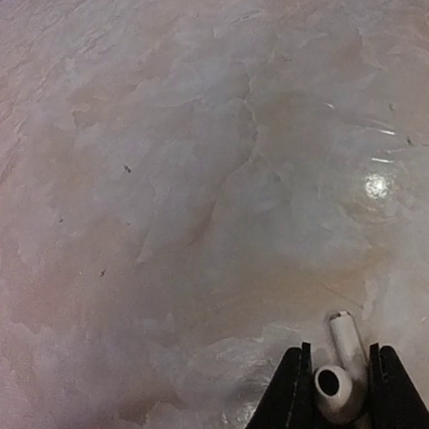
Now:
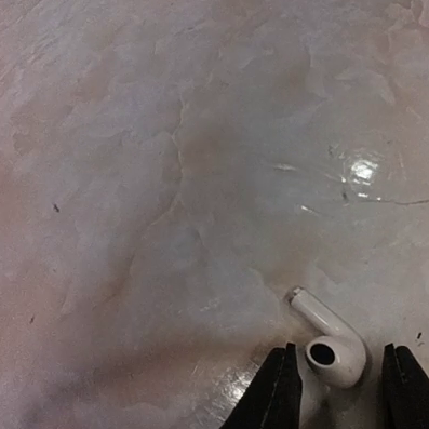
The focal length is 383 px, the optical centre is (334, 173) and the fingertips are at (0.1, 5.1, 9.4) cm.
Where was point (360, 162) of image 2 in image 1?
[417, 116]
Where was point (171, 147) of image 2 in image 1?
[244, 110]
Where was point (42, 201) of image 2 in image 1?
[111, 165]
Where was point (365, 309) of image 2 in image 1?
out of view
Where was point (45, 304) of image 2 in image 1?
[119, 256]
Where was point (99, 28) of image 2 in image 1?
[152, 21]
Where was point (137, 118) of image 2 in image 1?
[206, 89]
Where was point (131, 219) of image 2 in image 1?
[210, 172]
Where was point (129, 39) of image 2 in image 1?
[185, 28]
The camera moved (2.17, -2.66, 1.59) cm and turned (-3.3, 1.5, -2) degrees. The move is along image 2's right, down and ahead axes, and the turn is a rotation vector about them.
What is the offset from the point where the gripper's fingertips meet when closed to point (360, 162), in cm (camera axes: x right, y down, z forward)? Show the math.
Same point in image 1: (417, 116)
Lens distortion: small
Corrected for the turn = (417, 116) rotated by (3.3, -1.5, 2) degrees = (410, 96)
Parallax in y = 96 − 162 = -66 px
Pixels from centre = 96 − 173 = -77 px
Depth = (focal length × move down − pixels from centre × move ahead) ÷ parallax = (383 × (-2.66) − (-77) × 1.59) ÷ (-66) = (-1018.78 − (-122.43)) ÷ (-66) = -896.35 ÷ (-66) = 13.6 cm
Right of the camera = (x − centre x) × depth ÷ focal length = (360 − 334) × 13.6 ÷ 383 = 0.9 cm
Down from the camera = (y − centre y) × depth ÷ focal length = (162 − 173) × 13.6 ÷ 383 = -0.4 cm
From the fingertips = (right, down, depth) − fingertips = (0.9, -0.4, 13.6) − (0.1, 5.1, 9.4) = (0.8, -5.5, 4.2) cm
Would the fingertips close on that exact spot? no
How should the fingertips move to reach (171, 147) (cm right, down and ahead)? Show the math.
Same point in image 1: (244, 110)
Lens distortion: too large to triangulate
Depth ≈ 13.8 cm
Right of the camera ≈ -6.3 cm
Down from the camera ≈ -1.0 cm
From the fingertips = (right, down, depth) − fingertips = (-6.3, -1.0, 13.8) − (0.1, 5.1, 9.4) = (-6.4, -6.1, 4.4) cm
Would the fingertips close on that exact spot? no
